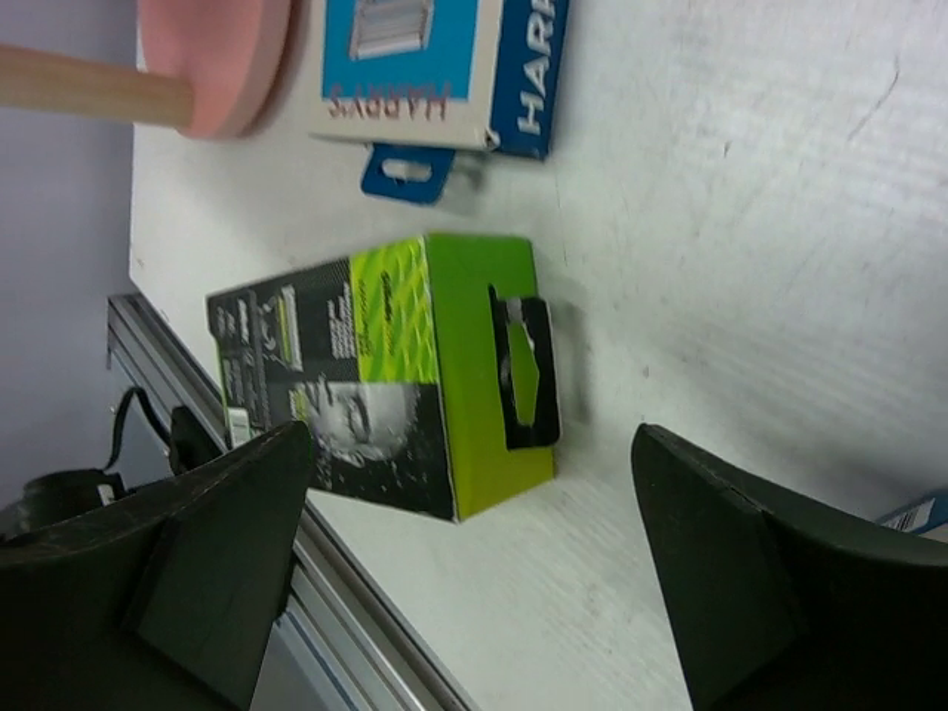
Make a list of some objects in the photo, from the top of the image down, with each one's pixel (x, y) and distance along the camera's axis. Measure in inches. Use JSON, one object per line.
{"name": "pink plunger", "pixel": [212, 65], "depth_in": 13.3}
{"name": "blue and white box", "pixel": [464, 74], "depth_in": 7.8}
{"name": "green and black box", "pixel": [419, 371], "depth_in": 7.8}
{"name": "blue and white box", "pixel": [926, 517], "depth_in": 5.6}

